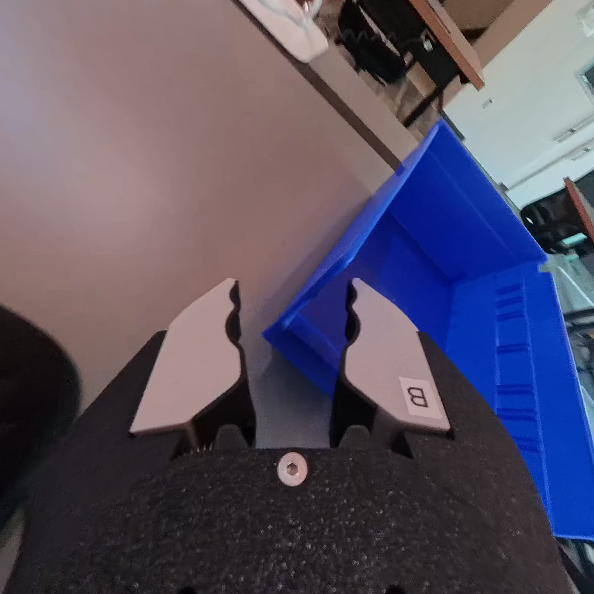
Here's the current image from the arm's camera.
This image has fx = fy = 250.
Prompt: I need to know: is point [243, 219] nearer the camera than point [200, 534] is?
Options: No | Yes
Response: No

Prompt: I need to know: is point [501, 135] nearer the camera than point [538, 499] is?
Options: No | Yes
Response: No

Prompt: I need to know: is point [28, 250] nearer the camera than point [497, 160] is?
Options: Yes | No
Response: Yes

